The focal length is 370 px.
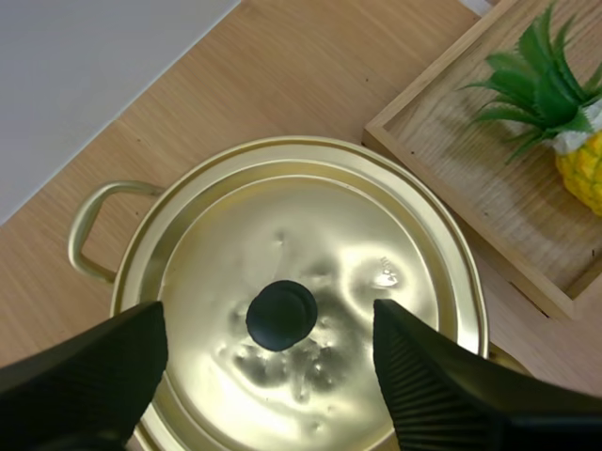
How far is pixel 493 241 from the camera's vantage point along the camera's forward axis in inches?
8.18

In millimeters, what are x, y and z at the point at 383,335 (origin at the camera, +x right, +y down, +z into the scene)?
(22, 33, 106)

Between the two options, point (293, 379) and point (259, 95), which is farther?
point (259, 95)

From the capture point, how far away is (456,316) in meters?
0.158

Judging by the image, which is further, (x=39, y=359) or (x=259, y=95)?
(x=259, y=95)

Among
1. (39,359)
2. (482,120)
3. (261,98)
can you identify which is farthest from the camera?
(261,98)

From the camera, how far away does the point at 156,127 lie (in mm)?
272

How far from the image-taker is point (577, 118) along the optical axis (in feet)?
0.603

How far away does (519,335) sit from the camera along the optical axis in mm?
220

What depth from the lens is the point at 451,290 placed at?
16.0cm

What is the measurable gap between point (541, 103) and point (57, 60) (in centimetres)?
34.3

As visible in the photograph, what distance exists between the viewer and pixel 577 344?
0.706 feet

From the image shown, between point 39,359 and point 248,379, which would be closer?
point 39,359

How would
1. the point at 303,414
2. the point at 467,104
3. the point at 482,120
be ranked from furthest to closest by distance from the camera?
the point at 467,104, the point at 482,120, the point at 303,414

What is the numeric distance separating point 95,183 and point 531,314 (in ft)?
1.012

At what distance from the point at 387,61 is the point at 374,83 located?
0.019m

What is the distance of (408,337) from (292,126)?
0.659ft

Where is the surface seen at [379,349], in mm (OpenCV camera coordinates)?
(22, 39, 109)

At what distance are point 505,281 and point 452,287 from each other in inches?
3.52

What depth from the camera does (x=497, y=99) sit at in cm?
22.0

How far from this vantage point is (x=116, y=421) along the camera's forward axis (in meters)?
0.083

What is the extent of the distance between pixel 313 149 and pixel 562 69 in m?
0.134

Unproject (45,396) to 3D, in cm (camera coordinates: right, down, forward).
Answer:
(-4.5, 3.0, 6.3)
